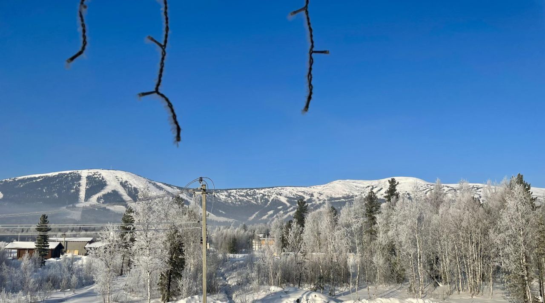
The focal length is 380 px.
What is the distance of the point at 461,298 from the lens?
3725 centimetres

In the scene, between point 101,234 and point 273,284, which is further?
point 273,284

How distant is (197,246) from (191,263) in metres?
2.74

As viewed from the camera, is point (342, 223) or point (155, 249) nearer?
point (155, 249)

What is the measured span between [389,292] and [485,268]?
1059 centimetres

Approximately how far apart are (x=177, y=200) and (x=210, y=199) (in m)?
22.7

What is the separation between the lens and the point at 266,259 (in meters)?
44.4

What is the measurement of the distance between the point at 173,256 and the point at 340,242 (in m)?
20.2

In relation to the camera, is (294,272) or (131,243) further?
(294,272)

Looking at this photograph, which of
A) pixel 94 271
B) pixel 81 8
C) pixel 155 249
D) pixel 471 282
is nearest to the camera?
pixel 81 8

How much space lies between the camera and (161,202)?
3447cm

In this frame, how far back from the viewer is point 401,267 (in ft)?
149

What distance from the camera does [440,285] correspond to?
4328 cm

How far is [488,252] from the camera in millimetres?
39906

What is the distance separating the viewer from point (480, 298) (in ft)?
120

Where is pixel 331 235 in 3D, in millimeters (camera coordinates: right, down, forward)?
(7570, 10874, 49250)

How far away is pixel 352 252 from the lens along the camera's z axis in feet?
229

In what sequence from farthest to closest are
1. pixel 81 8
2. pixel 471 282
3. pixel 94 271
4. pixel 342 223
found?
pixel 342 223 → pixel 94 271 → pixel 471 282 → pixel 81 8

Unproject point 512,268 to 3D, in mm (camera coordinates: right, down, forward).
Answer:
(18527, 9009, 29359)

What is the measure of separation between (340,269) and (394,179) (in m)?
20.1

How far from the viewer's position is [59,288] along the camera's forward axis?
4450cm

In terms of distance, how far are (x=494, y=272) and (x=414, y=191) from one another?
44.6ft

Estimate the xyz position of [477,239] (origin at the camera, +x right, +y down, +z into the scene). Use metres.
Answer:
(22.39, 9.56, 41.59)
